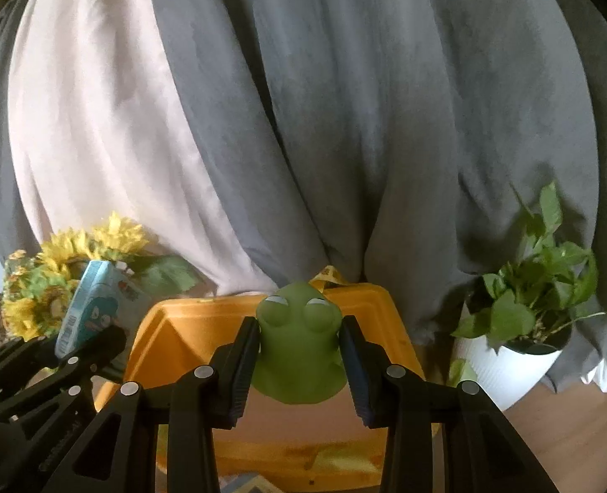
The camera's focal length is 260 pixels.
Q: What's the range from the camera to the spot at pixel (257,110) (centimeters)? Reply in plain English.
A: In camera coordinates, the spot at pixel (257,110) has a depth of 23.0 cm.
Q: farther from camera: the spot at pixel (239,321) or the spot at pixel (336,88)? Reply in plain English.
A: From the camera's viewpoint, the farther of the spot at pixel (239,321) and the spot at pixel (336,88) is the spot at pixel (239,321).
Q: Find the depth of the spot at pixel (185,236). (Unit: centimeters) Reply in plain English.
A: The depth of the spot at pixel (185,236) is 33.4 cm.
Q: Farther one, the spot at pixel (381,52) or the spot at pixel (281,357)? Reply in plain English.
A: Of the two, the spot at pixel (381,52) and the spot at pixel (281,357), the farther is the spot at pixel (381,52).
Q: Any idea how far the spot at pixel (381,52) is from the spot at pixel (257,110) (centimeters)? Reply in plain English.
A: The real-world distance between the spot at pixel (381,52) and the spot at pixel (257,110) is approximately 13.9 cm.
